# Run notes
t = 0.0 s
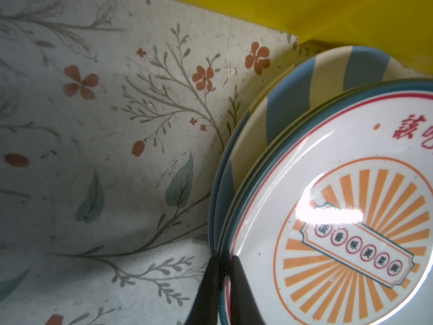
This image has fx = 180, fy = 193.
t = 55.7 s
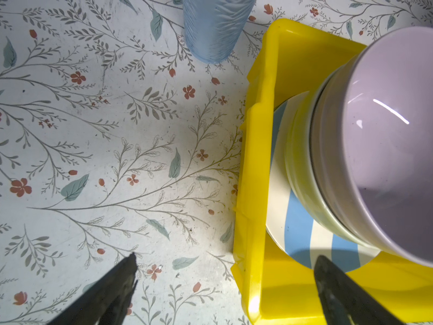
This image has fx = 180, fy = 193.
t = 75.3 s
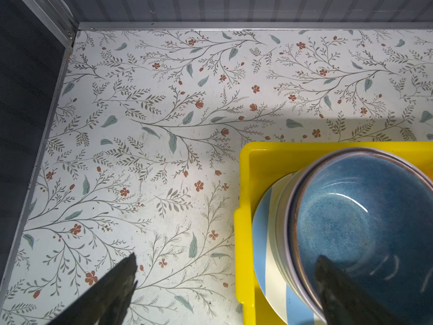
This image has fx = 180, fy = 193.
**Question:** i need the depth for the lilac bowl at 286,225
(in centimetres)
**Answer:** approx. 15.4 cm

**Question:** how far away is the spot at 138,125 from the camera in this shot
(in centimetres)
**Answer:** approx. 35.3 cm

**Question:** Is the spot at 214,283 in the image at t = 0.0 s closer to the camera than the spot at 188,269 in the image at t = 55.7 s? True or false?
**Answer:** true

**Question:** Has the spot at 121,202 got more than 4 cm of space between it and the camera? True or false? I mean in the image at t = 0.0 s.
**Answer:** true

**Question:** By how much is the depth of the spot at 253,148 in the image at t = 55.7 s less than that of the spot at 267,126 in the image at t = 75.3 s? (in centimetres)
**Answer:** 19.5 cm

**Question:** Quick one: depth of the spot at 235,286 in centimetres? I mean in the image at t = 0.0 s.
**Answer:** approx. 7.3 cm

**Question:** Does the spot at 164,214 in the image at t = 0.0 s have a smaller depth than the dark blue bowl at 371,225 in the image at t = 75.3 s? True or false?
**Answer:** true

